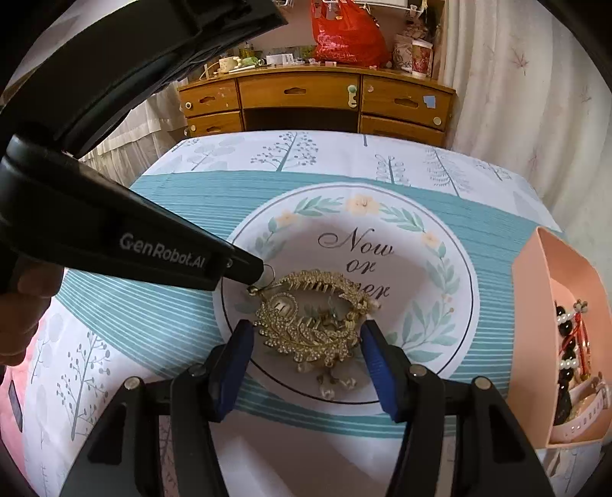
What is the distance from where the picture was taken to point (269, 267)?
0.169 metres

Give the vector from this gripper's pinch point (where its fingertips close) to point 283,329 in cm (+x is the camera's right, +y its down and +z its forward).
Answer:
(-1.5, 0.3, 0.5)

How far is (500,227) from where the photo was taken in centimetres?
19.0

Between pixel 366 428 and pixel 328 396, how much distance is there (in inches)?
1.14

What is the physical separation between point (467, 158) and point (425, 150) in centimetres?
8.6

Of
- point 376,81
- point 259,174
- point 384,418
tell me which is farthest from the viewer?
point 376,81

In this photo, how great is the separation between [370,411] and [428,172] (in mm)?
267

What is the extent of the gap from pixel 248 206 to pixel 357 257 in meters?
0.115

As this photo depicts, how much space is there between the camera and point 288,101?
30.12 inches

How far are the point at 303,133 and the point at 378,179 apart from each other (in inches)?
6.35

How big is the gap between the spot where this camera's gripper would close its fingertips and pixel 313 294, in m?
0.026

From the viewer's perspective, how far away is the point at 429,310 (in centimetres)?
14.1

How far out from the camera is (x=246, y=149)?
0.981 ft

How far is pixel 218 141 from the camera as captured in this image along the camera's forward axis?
0.331 metres

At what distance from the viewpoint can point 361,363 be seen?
0.124 meters

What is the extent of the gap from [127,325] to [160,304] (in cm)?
3.6

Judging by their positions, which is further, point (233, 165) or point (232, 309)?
point (233, 165)

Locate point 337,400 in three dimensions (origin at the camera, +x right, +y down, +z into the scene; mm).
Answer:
(17, 75, 112)

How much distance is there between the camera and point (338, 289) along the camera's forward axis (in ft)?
0.483

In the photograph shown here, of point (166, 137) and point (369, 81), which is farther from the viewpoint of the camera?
point (166, 137)

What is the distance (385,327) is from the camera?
13.7 centimetres

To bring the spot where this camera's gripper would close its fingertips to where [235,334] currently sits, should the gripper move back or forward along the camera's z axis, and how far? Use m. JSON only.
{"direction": "back", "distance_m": 0.029}

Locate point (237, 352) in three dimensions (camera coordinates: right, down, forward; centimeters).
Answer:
(-2.9, 3.7, 8.9)

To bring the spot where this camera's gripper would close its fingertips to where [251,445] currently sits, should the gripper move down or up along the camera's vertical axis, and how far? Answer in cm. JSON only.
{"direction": "down", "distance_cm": 6.2}

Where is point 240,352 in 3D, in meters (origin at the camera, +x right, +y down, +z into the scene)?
(-0.029, 0.039, 0.093)

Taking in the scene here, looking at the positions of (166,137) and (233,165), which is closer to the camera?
(233,165)

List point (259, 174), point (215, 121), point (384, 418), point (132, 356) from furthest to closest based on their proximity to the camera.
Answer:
point (215, 121)
point (259, 174)
point (132, 356)
point (384, 418)
